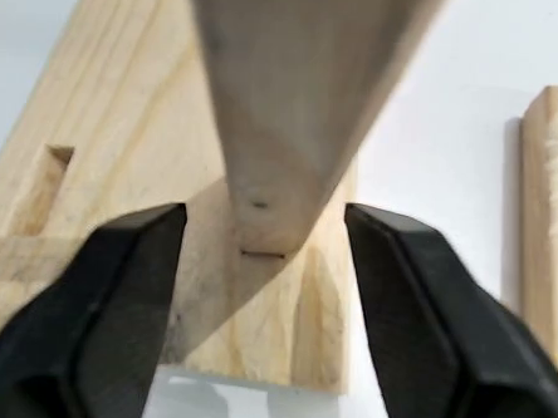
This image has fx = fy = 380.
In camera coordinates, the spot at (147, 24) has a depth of 166 millimeters.
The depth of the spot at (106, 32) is 167 millimeters.
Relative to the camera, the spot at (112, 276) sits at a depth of 61 millimeters.
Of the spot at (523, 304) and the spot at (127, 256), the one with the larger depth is the spot at (523, 304).
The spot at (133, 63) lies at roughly 155 millimeters from the camera.
